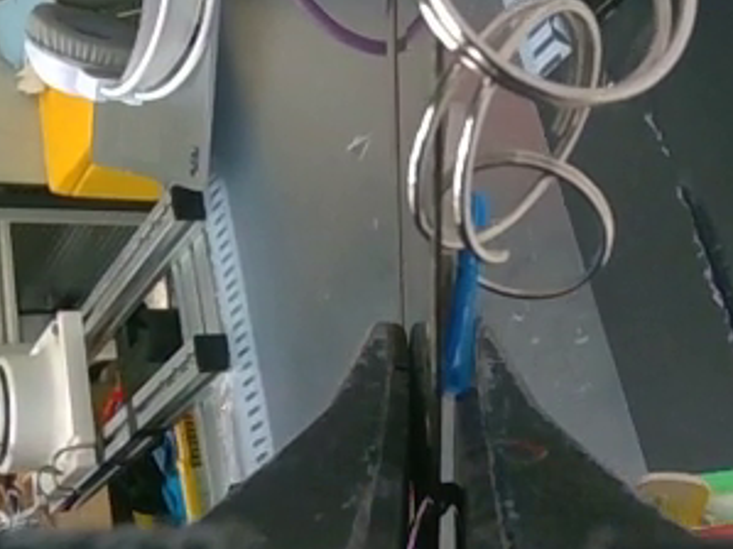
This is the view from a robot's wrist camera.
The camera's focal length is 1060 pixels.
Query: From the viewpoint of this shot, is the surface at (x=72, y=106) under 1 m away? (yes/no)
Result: no
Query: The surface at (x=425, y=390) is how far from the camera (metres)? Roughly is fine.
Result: 0.11 m
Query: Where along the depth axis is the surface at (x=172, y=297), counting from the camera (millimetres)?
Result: 889 mm
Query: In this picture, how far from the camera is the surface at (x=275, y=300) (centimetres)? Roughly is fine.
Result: 73 cm
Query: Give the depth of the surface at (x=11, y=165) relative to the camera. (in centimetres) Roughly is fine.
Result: 267 cm
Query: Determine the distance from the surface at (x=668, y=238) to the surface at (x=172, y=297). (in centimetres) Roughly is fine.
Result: 54 cm
